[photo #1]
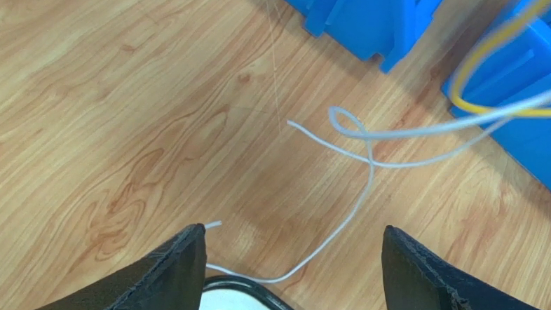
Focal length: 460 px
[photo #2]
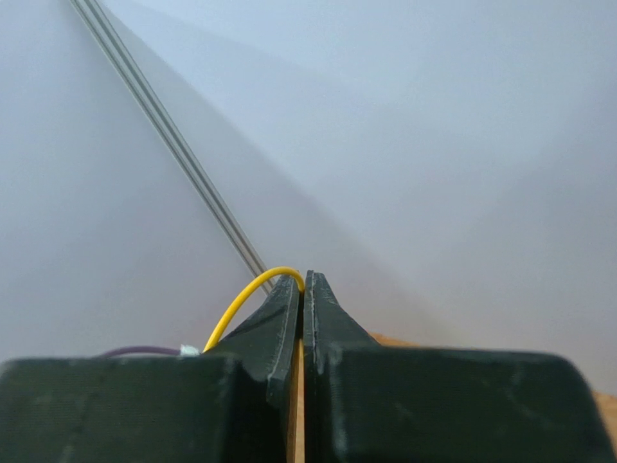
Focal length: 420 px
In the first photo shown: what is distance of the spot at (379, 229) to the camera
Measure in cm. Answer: ~33.0 centimeters
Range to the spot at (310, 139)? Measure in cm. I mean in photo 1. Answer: ~33.9 centimeters
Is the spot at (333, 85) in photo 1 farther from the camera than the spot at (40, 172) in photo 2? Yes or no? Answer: no
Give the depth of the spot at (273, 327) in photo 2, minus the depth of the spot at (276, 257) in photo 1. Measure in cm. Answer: -21.9 centimeters
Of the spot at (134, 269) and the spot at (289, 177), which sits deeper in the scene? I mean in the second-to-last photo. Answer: the spot at (289, 177)
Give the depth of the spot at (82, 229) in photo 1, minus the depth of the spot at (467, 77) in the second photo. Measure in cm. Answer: -18.2 centimeters
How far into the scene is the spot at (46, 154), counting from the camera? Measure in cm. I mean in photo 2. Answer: ~77.4 centimeters
